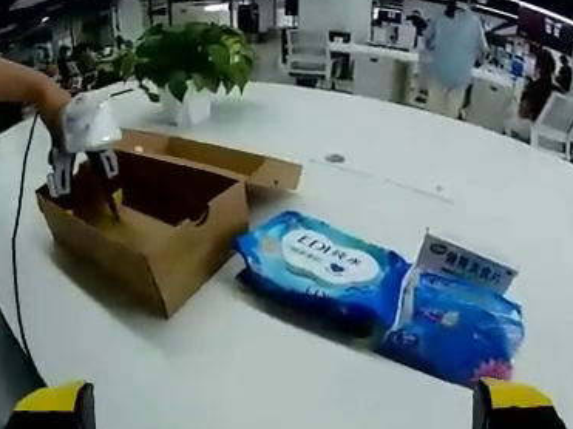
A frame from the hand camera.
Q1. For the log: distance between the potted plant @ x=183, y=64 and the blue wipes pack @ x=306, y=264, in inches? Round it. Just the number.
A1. 25

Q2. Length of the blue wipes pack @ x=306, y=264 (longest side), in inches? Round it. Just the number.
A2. 7

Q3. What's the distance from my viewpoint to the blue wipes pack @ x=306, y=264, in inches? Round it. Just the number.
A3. 13

